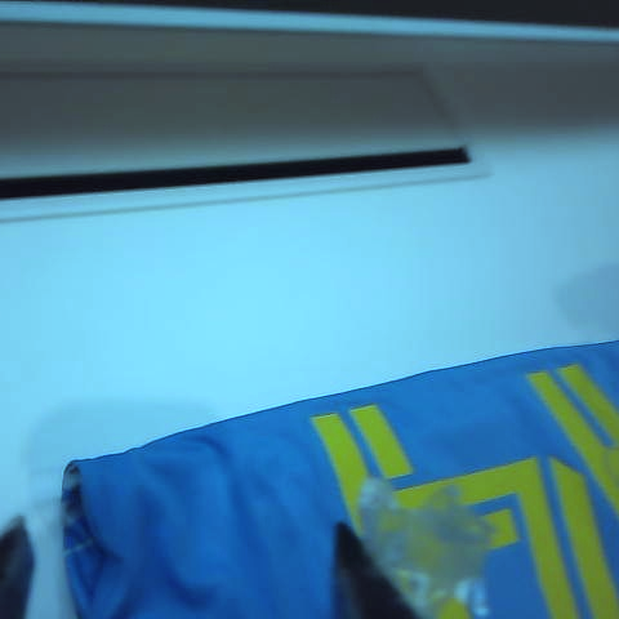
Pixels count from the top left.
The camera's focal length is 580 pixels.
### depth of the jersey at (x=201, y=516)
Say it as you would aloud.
ten inches

